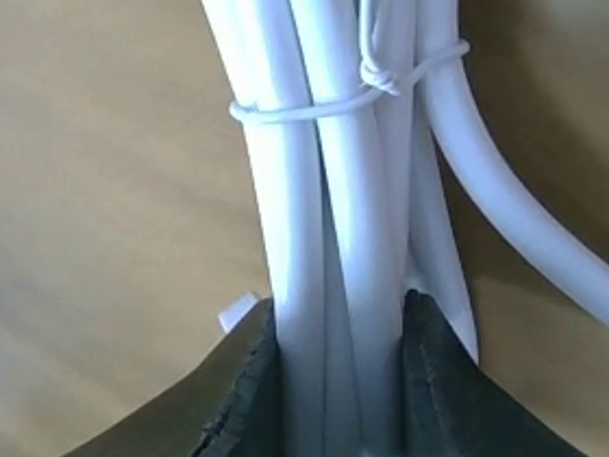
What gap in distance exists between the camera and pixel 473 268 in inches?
5.75

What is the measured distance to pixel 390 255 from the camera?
11.8 centimetres

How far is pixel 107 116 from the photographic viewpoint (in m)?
0.20

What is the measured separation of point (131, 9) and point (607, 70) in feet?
0.31

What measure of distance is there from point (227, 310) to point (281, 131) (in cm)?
10.7

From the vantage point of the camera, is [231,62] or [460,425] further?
[231,62]

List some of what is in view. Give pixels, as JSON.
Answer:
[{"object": "bundled white cable", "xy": [331, 1]}]

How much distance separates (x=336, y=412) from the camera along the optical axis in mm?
125

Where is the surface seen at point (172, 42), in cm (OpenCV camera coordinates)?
(-2.5, -3.6, 16.8)

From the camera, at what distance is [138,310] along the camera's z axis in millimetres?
243

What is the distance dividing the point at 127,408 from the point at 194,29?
0.535 ft

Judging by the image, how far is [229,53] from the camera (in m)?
0.11

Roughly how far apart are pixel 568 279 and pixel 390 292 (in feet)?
0.09

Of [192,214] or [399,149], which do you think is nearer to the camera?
[399,149]

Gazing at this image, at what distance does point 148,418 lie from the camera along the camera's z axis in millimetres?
94

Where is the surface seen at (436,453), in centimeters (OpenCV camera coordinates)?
(1.3, 2.2, 8.2)

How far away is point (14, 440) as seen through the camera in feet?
1.26

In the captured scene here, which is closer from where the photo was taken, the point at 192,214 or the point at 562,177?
the point at 562,177
